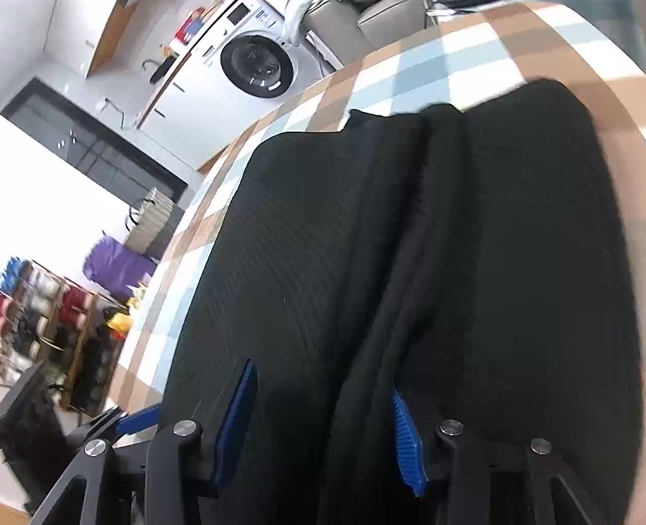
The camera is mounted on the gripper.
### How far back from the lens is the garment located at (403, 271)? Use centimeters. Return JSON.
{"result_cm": 13.9}

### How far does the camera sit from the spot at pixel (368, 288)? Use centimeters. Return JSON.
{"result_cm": 14.1}

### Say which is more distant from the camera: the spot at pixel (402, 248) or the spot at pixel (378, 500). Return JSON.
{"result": "spot at pixel (402, 248)"}

